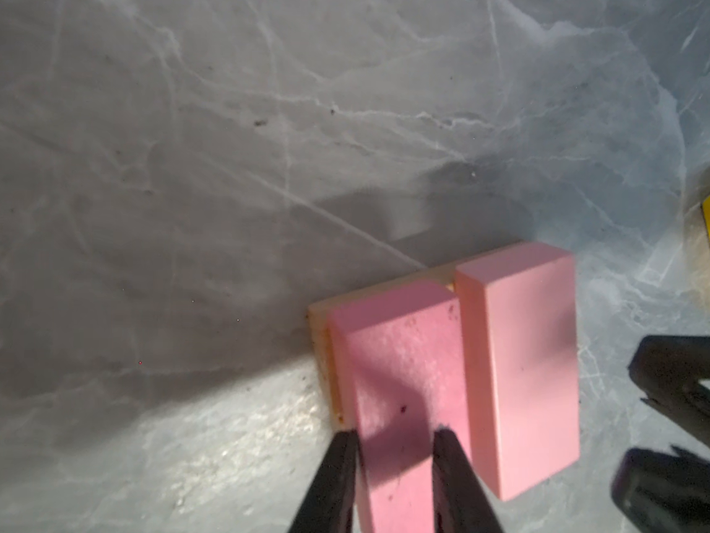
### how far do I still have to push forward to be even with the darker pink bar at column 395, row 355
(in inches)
roughly 0.4 inches

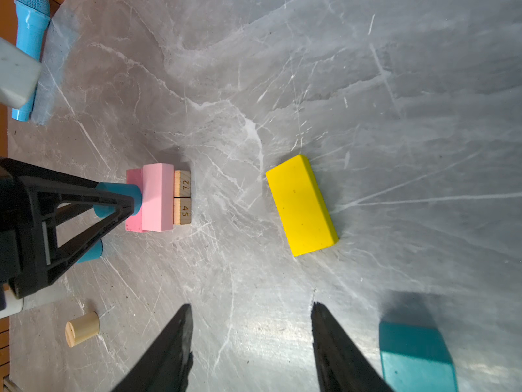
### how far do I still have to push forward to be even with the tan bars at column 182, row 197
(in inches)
roughly 5.1 inches

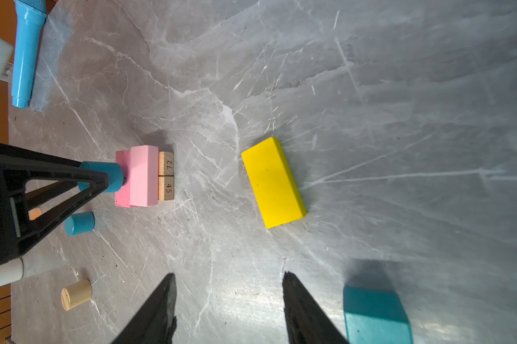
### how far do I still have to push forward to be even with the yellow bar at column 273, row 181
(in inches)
roughly 2.7 inches

